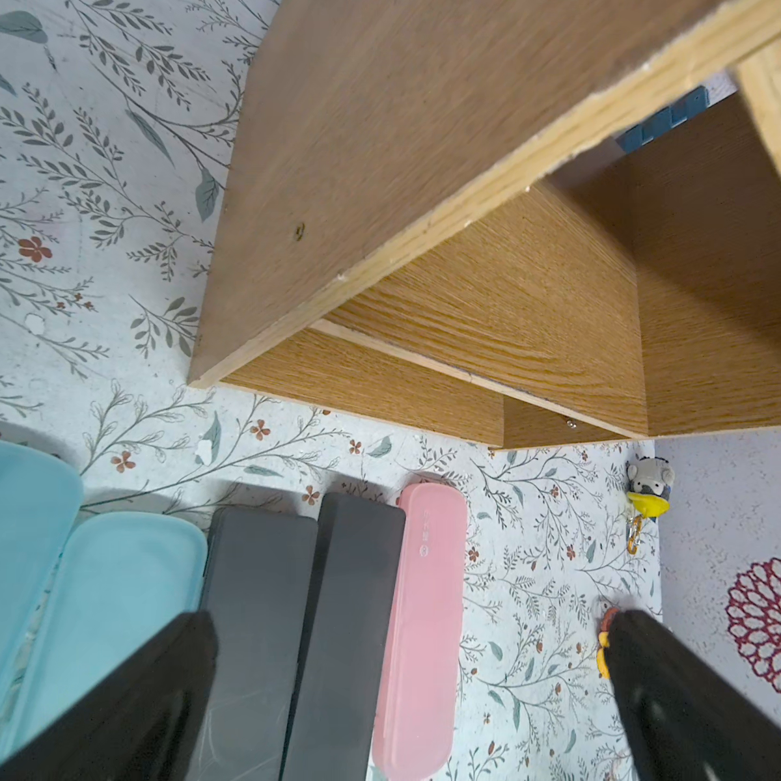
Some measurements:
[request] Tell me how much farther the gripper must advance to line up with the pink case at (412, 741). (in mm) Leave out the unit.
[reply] 138
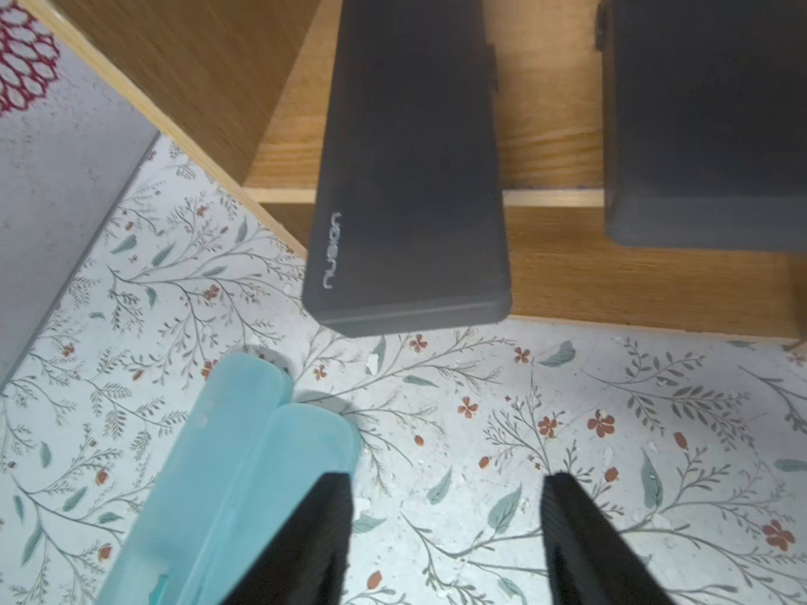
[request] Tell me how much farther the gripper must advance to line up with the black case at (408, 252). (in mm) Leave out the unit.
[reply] 59
